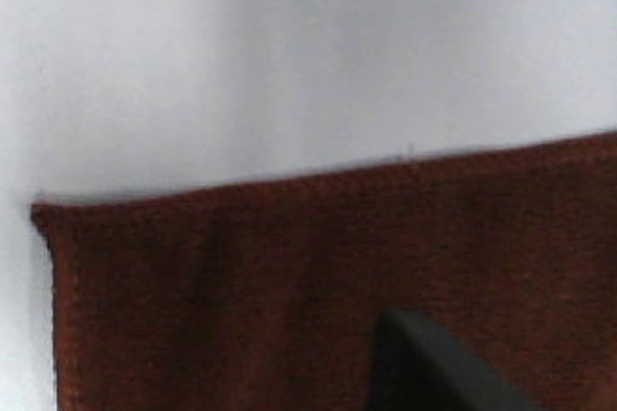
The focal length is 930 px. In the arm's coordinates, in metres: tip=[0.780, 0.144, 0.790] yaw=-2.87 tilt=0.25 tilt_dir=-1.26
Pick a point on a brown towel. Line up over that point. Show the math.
Brown towel: pixel (606, 264)
Where the gripper would land: (169, 269)
Error right in the picture ≈ 0.083 m
Error up in the picture ≈ 0.003 m
Picture right, in the arm's axes = (cos(yaw), sin(yaw)) = (cos(-2.87), sin(-2.87)) = (-0.963, -0.268)
Picture up, in the arm's axes = (-sin(yaw), cos(yaw)) = (0.268, -0.963)
Move = error right × picture right + error up × picture up = 0.083 × (-0.963, -0.268) + 0.003 × (0.268, -0.963) = (-0.079, -0.025) m
Goal = tip + move = (0.780, 0.144) + (-0.079, -0.025) = (0.701, 0.119) m
Length of the move = √((-0.079)² + (-0.025)²) = 0.083 m
Lined up before moving (within 0.02 m)? 0.083 ≥ 0.02, so no
